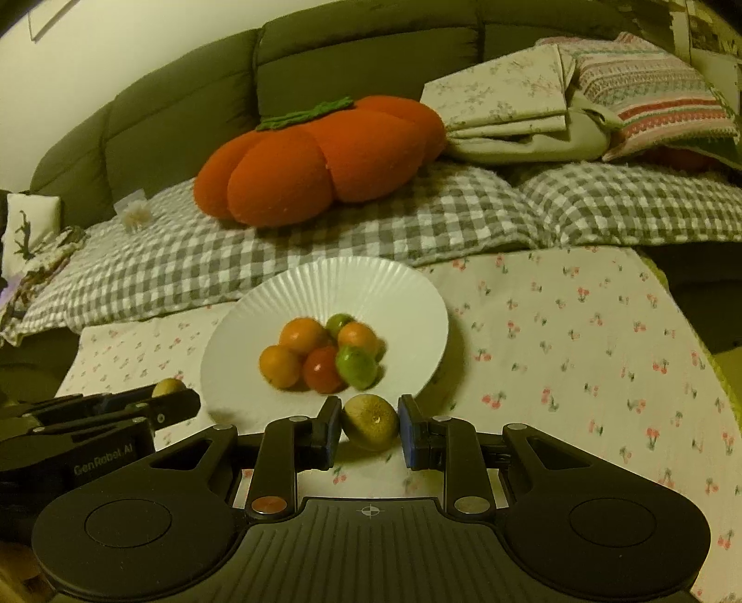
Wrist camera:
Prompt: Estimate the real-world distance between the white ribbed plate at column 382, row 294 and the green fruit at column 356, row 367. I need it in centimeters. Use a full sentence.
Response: Measured point to point, the white ribbed plate at column 382, row 294 and the green fruit at column 356, row 367 are 9.8 centimetres apart.

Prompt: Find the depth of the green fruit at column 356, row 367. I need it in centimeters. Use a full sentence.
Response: From the look of it, the green fruit at column 356, row 367 is 24.3 centimetres from the camera.

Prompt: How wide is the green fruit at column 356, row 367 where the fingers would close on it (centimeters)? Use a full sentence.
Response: Edge to edge, the green fruit at column 356, row 367 spans 3.3 centimetres.

